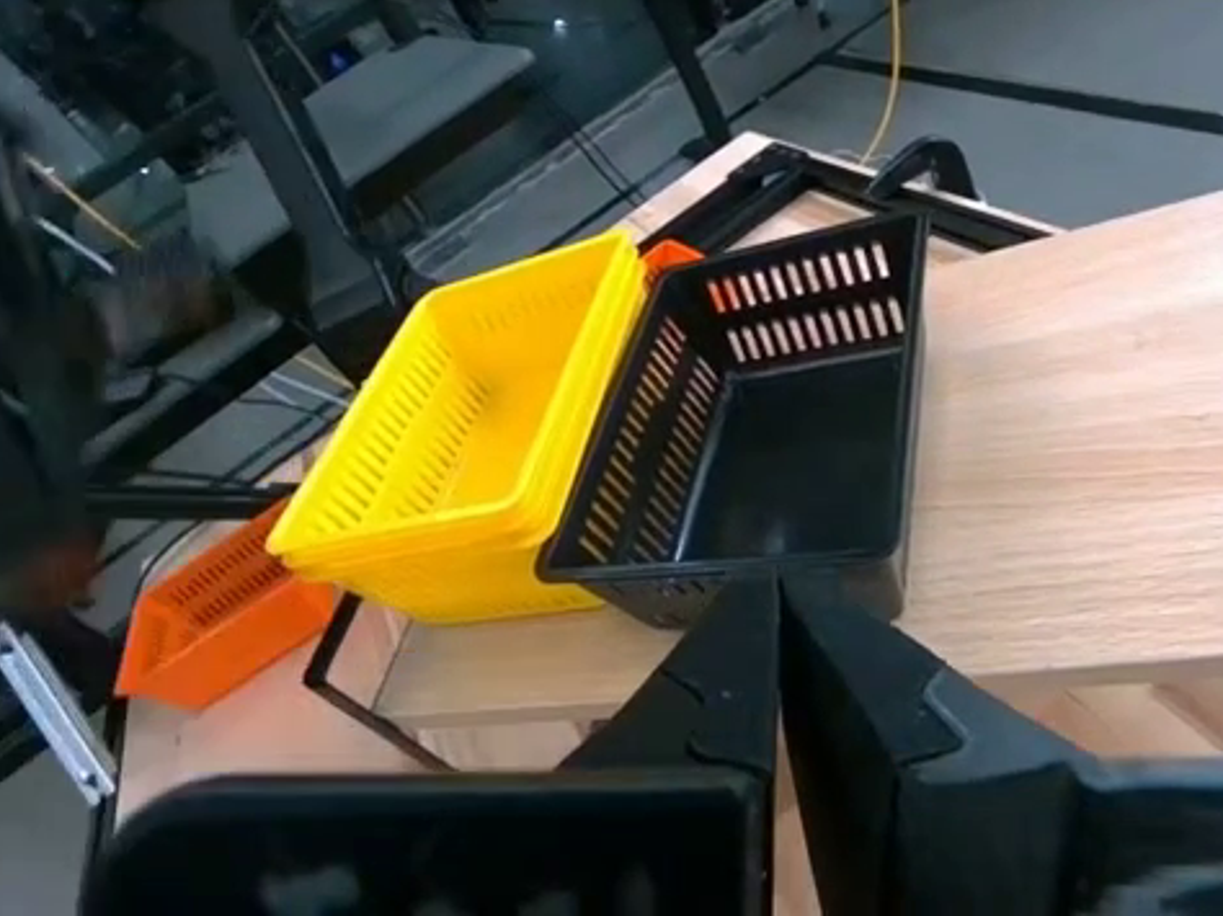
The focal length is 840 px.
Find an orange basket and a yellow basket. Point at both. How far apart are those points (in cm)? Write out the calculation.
Orange basket: at (205, 605), depth ≈ 69.7 cm
Yellow basket: at (416, 525), depth ≈ 27.5 cm
Gap across the image ≈ 33.8 cm
Depth gap = 69.7 - 27.5 = 42.2 cm
Straight-line distance = √(gap across the image² + depth gap²) = √(33.8² + 42.2²) = 54.1 cm
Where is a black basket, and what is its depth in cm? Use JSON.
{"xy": [744, 478], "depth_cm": 32.4}
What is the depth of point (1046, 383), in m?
0.299
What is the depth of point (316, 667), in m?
0.311
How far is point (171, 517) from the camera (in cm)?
67.1
